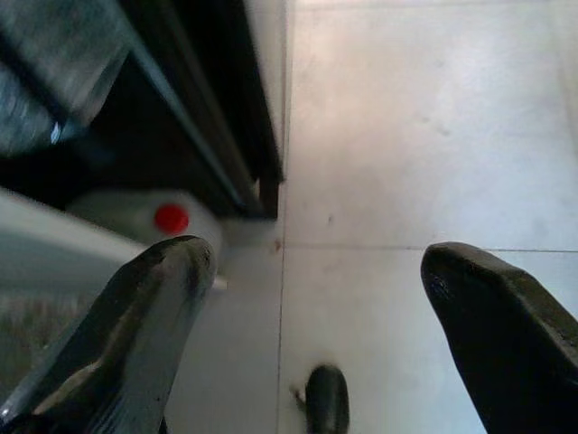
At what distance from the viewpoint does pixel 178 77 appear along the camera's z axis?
0.280m

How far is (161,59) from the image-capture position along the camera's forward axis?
0.843ft

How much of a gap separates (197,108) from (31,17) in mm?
168

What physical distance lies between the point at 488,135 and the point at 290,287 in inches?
19.20

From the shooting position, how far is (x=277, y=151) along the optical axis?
58.2cm

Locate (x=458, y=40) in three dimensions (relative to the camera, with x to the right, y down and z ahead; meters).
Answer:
(0.370, -0.378, 0.780)

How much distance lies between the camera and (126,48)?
0.781 ft

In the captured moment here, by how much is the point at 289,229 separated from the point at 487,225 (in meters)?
0.360

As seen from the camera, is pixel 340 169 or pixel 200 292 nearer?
pixel 200 292

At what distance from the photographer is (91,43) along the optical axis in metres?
0.202

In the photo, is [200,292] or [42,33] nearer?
[200,292]

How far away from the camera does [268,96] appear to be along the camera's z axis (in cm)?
43.4

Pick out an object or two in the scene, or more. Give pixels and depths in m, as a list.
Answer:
- tiled floor (406,135): 0.718 m

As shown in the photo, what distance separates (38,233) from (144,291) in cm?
19.1

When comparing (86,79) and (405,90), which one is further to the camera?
(405,90)

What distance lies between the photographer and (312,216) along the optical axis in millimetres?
696

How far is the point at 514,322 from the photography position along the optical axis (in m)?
0.068

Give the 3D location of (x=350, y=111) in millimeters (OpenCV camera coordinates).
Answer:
(131, -212, 744)
